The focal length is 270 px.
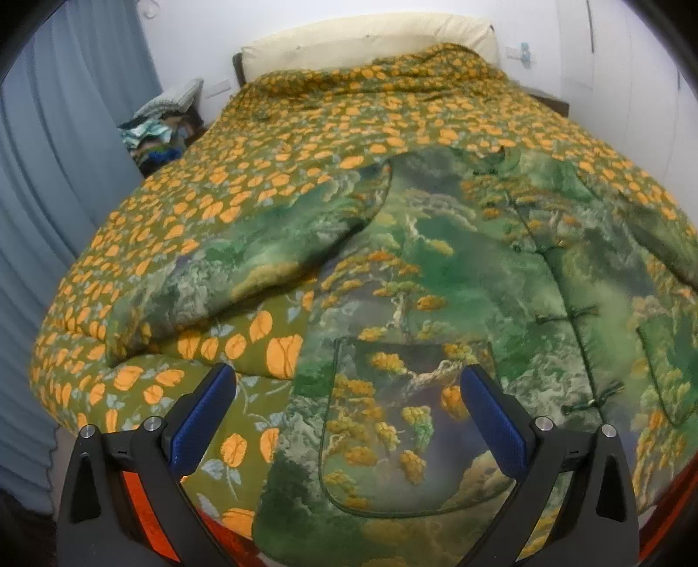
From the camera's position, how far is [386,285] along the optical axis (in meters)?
0.27

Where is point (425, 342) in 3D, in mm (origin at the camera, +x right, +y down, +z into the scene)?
(69, 45, 224)

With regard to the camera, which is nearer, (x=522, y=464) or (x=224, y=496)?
(x=522, y=464)

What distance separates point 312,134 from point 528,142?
60.7 cm

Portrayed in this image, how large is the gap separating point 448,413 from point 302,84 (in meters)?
1.47

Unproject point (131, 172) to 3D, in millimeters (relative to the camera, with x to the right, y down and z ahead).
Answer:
(-1446, -797, 1256)

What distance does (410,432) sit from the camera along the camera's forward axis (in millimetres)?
171

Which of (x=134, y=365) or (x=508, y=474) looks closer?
(x=508, y=474)

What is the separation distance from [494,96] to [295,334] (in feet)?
4.41

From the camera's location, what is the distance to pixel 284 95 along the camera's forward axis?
1.15 m

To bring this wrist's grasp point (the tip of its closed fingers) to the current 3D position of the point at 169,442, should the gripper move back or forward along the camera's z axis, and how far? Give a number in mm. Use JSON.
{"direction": "back", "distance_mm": 74}

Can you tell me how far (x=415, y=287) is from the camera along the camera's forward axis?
0.27 meters

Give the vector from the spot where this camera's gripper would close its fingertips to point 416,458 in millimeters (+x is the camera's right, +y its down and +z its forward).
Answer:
(49, 81, 26)

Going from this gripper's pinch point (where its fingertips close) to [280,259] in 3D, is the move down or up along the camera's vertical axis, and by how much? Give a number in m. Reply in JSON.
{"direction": "up", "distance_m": 0.070}

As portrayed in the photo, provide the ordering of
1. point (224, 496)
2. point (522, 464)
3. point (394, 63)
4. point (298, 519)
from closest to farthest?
point (522, 464) < point (298, 519) < point (224, 496) < point (394, 63)

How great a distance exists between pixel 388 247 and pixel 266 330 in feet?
0.55

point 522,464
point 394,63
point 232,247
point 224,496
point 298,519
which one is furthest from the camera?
point 394,63

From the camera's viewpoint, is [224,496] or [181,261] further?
[181,261]

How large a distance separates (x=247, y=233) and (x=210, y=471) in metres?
0.31

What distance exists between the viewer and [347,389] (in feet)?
0.66

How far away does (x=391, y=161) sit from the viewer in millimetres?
412

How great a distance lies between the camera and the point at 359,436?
0.573ft

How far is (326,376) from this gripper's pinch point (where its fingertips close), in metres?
0.09

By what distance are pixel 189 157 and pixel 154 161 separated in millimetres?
910

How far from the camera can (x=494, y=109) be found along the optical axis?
2.381 feet

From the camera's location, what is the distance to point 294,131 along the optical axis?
776 millimetres

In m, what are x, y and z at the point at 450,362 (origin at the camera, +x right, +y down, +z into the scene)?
(0.086, 0.059, 0.205)
